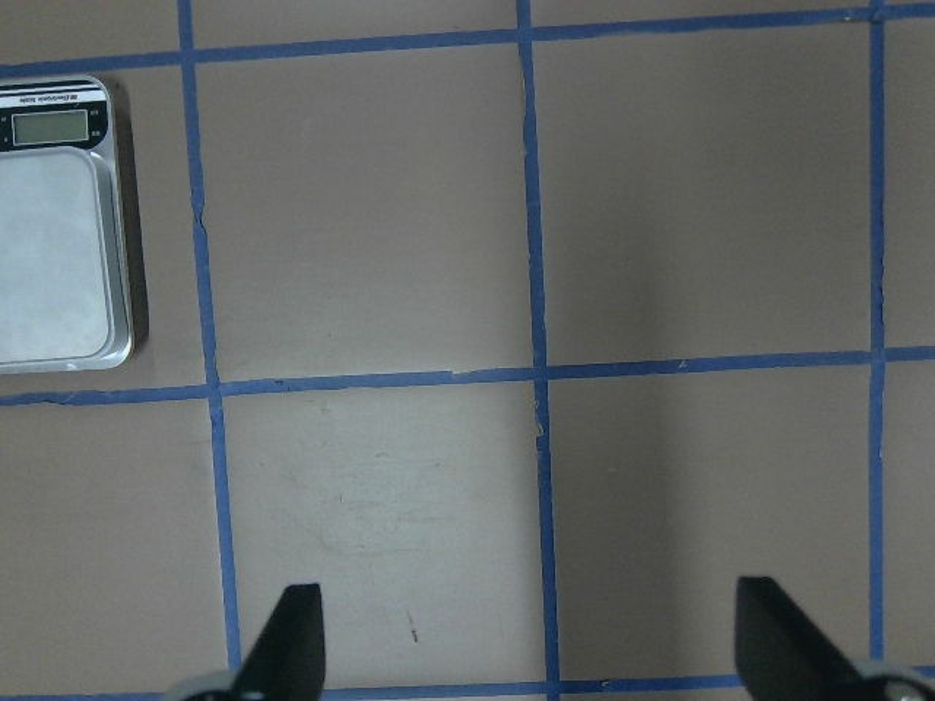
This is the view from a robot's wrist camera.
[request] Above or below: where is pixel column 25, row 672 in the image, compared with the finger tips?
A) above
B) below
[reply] B)
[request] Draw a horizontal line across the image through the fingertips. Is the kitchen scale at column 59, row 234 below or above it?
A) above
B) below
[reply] A)
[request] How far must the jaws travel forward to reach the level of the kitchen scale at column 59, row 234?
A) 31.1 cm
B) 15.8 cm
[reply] A)
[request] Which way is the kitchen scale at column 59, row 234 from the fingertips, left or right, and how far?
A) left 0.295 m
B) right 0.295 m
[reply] A)
